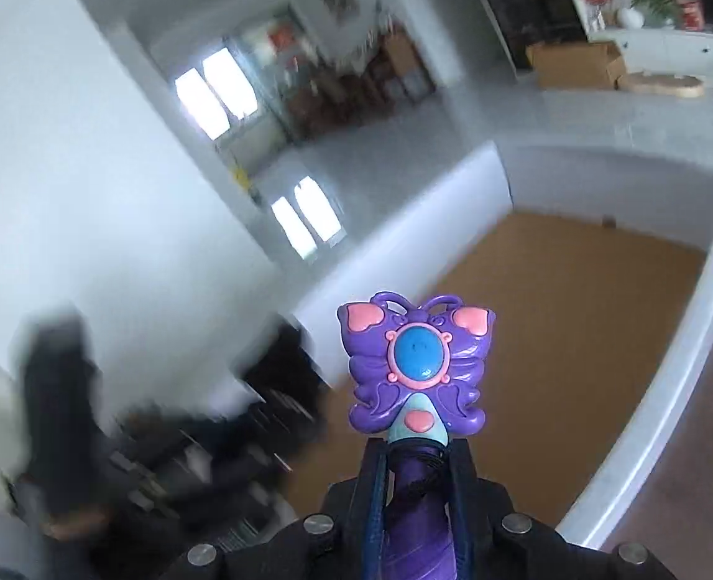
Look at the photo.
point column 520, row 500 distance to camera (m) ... 0.23
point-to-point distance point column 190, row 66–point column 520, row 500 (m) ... 5.11
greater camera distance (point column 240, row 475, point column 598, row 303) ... point column 598, row 303
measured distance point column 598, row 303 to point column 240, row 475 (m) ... 0.33
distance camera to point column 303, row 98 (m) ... 4.28
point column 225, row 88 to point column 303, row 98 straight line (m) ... 0.98
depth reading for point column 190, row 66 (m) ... 3.79
